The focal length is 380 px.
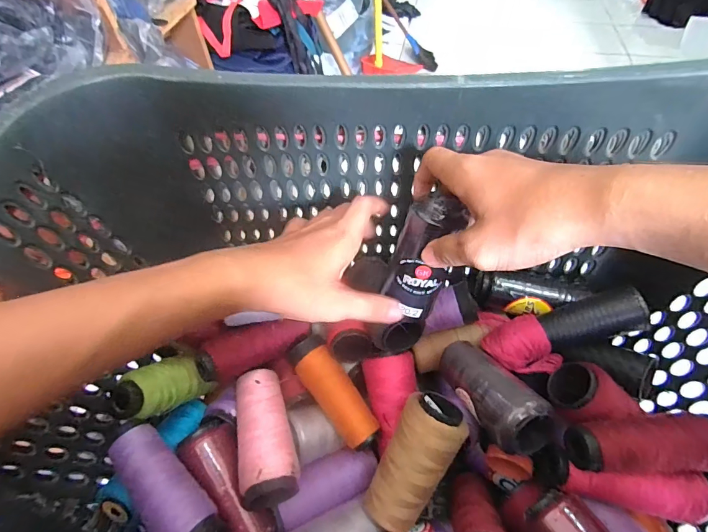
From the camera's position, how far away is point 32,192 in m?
0.264

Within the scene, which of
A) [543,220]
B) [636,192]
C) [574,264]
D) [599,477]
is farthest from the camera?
[574,264]

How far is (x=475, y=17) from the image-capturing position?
7.777ft

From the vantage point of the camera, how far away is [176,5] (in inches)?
36.26

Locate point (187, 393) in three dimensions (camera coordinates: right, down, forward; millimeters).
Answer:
(-164, 125, 374)

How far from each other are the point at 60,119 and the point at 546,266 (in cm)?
44.6

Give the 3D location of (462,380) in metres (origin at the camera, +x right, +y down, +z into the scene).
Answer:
(0.098, 0.103, 0.344)

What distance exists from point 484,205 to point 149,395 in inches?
12.64

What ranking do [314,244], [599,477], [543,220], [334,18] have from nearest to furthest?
[543,220] < [314,244] < [599,477] < [334,18]

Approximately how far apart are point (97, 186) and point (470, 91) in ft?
0.986

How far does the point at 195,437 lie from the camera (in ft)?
1.126

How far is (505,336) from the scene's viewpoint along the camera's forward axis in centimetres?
35.7

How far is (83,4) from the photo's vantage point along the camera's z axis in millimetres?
690

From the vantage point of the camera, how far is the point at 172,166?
0.349 m

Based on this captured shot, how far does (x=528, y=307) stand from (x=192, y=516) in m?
0.344

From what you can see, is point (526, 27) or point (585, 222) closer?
point (585, 222)

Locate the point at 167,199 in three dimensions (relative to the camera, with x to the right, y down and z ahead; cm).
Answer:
(-17.6, -6.2, 35.9)

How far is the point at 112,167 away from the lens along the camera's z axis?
1.030ft

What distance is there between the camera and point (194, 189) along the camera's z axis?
0.371m

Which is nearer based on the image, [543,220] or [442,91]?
[543,220]

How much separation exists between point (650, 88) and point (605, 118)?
30 millimetres

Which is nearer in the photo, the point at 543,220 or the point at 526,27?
the point at 543,220

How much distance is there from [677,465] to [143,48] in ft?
3.324
